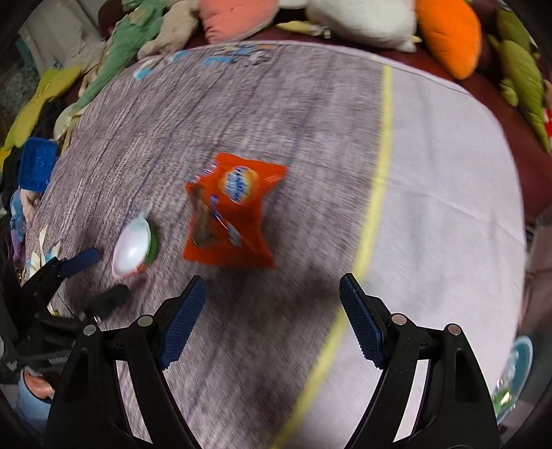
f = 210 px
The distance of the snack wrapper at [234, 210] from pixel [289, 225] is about 0.053 metres.
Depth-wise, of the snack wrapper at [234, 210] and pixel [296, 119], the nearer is the snack wrapper at [234, 210].
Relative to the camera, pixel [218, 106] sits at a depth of 0.242 metres.
